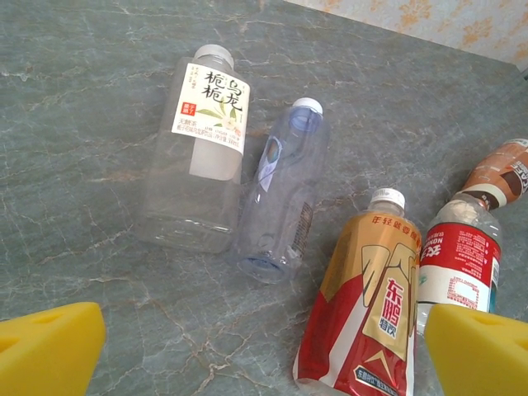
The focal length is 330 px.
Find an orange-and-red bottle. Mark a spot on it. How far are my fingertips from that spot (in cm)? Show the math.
Where the fingertips would meet: at (264, 318), depth ≈ 9.4 cm
Orange-and-red bottle: at (371, 305), depth ≈ 21.2 cm
Forward = object depth - fingertip depth = 21.2 - 9.4 = 11.8 cm
Right of the fingertips ≈ 7.2 cm
Down from the fingertips ≈ 3.5 cm
Straight-line distance = √(forward² + right² + down²) = √(11.8² + 7.2² + 3.5²) = 14.3 cm
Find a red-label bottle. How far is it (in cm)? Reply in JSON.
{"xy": [458, 268], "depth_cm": 26.8}
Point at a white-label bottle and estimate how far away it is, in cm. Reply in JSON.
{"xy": [202, 157], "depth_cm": 23.7}
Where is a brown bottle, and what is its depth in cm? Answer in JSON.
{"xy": [503, 169], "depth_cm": 36.4}
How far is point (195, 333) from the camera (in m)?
0.229
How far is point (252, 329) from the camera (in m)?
0.243
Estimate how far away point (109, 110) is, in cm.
28.6
